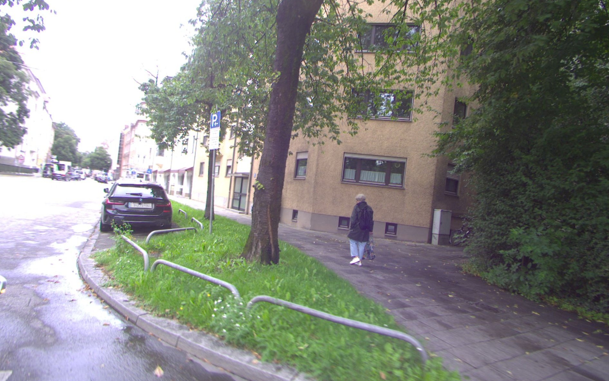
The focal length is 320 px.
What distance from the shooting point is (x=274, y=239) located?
5.35m

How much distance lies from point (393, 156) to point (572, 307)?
8.87 meters

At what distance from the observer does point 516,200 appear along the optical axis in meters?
6.98

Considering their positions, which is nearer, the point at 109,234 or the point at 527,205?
the point at 527,205

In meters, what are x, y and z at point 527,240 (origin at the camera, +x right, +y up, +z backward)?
(4.17, -0.90, -5.92)

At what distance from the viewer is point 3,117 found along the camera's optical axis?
46572mm

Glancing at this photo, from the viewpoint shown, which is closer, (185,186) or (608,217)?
(608,217)

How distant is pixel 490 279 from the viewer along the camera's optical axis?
727cm

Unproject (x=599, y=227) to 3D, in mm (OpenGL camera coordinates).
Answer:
(4890, -595, -5247)

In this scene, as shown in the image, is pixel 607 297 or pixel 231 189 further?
pixel 231 189

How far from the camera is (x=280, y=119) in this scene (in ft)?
17.2

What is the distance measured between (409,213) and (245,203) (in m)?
11.0

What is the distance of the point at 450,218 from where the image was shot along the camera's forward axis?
43.5 ft

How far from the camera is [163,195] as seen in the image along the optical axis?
28.8 ft

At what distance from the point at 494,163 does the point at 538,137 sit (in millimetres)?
1215

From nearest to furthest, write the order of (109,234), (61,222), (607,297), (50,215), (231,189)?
1. (607,297)
2. (109,234)
3. (61,222)
4. (50,215)
5. (231,189)

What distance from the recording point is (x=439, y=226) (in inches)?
509

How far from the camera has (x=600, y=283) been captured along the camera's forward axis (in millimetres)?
5298

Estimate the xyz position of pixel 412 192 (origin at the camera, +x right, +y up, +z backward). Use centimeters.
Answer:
(451, -8, -1334)

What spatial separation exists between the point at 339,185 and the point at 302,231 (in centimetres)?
276

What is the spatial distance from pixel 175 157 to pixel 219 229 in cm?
3447

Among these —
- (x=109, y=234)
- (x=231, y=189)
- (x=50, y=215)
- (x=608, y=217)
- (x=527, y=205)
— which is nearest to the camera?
(x=608, y=217)

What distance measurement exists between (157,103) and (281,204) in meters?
8.02
